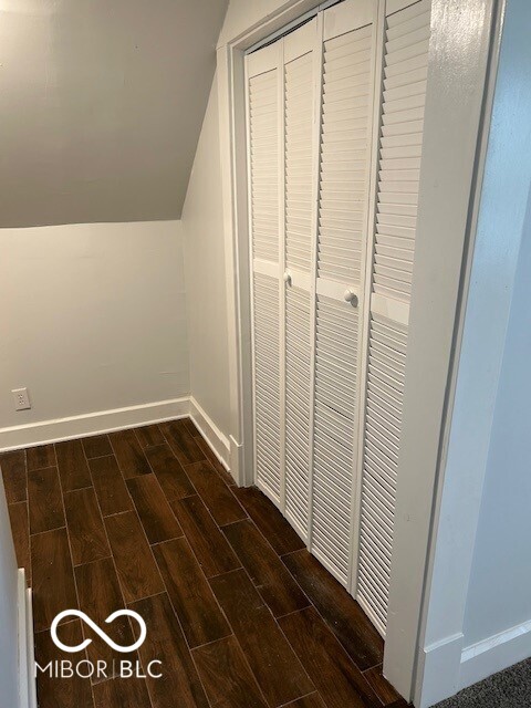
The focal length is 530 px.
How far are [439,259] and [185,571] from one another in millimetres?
1412

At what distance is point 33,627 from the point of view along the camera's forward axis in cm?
165

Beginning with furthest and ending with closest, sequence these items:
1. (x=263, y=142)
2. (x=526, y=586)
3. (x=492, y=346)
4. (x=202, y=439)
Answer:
(x=202, y=439)
(x=263, y=142)
(x=526, y=586)
(x=492, y=346)

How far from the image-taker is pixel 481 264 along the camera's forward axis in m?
1.02

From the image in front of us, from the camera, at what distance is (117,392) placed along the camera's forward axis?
9.52 feet

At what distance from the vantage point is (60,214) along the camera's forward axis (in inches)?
98.3

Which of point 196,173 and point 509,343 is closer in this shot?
point 509,343

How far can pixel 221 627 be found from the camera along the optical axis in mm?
1657

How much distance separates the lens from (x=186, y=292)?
113 inches

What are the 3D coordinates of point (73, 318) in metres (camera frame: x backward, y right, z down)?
(-2.70, -0.97, -0.18)

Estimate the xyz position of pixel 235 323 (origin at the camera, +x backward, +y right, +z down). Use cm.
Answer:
(-219, -12, -12)

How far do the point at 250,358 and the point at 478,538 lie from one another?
3.87ft

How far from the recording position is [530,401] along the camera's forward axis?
1.23m

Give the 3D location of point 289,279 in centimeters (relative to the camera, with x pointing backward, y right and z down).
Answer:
(-183, 8, -26)

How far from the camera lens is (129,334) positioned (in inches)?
112

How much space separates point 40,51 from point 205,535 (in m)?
1.81

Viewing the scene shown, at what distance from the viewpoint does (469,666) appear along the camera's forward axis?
4.66 feet

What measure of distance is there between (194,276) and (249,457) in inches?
38.1

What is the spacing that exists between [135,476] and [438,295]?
1.82 meters

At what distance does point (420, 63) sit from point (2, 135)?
1615mm

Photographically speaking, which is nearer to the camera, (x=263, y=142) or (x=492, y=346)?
(x=492, y=346)

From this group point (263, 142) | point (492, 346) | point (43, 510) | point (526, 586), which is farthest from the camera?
point (43, 510)

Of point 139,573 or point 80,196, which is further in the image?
point 80,196
